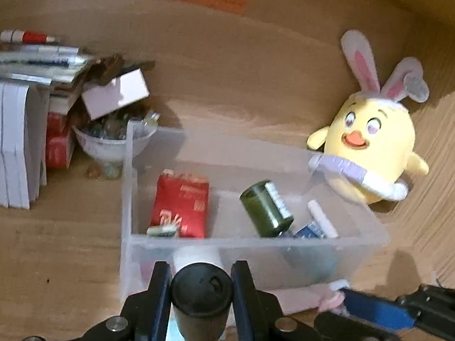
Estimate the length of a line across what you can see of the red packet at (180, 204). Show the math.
Real size: about 5.4 cm
Edges: (155, 200), (207, 209)
Size in pixels = sqrt((207 - 155)^2 + (209 - 200)^2) = 53 px
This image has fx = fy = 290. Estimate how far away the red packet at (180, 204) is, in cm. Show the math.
Distance from the camera = focal length * real size / size in pixels = 290 * 5.4 / 53 = 29.5 cm
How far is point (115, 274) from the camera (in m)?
0.23
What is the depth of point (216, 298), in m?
0.10
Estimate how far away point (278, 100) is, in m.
0.42
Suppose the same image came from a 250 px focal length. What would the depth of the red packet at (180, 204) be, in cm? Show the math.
Distance from the camera = focal length * real size / size in pixels = 250 * 5.4 / 53 = 25.5 cm
